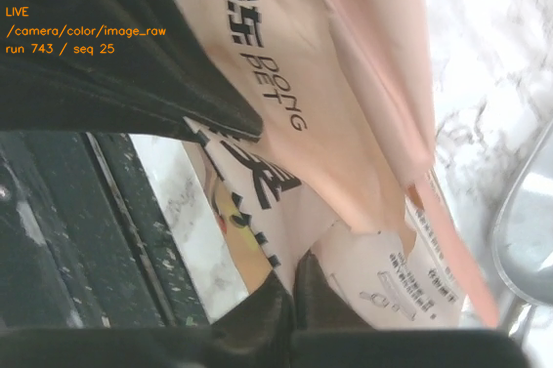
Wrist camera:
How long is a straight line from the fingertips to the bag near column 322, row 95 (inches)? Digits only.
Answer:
2.6
